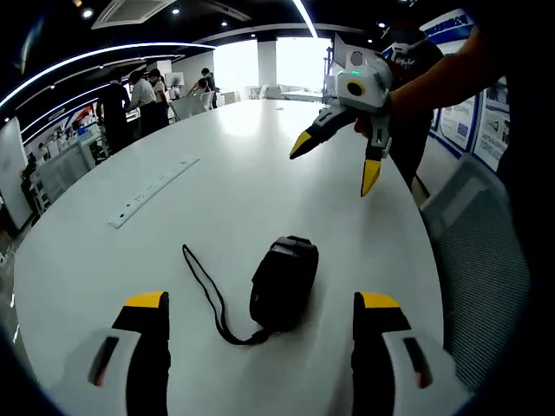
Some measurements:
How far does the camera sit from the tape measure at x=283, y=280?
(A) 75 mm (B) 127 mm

B

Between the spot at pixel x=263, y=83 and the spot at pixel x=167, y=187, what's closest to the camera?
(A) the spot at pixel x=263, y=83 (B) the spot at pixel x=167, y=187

B

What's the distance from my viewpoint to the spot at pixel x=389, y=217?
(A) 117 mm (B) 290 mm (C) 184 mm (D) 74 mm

B

